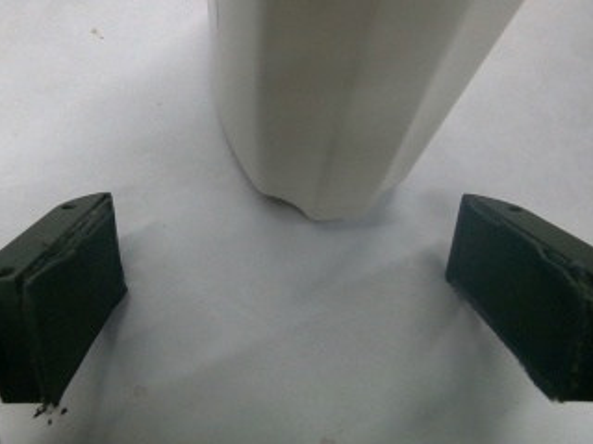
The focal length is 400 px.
1. Next, the distance between the point at (495, 259) and the point at (45, 169). [centimetres] Answer in JSON.
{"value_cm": 11.4}
2. Compared with the point at (271, 184), is the point at (17, 315) closer to the camera? Answer in JSON.
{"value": true}
3. Where along the depth axis is the point at (45, 169), counting from the camera (centimetres)? Answer in JSON.
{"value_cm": 10.7}
4. Judging from the image, how far is the point at (17, 315) from the point at (538, 407) (centimetres)? Answer in JSON.
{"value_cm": 10.9}
5. What's the camera depth reading for the point at (258, 426) (centimetres)? Answer in JSON.
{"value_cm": 8.9}
6. What distance is the point at (152, 267) from the camera at (centimetres)? Answer in JSON.
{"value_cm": 10.0}
